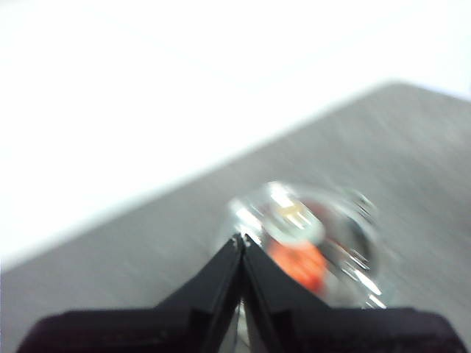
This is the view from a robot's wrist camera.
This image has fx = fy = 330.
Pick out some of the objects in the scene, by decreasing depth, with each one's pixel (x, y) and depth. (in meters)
- orange object: [304, 262]; 0.475 m
- pale green object: [293, 224]; 0.443 m

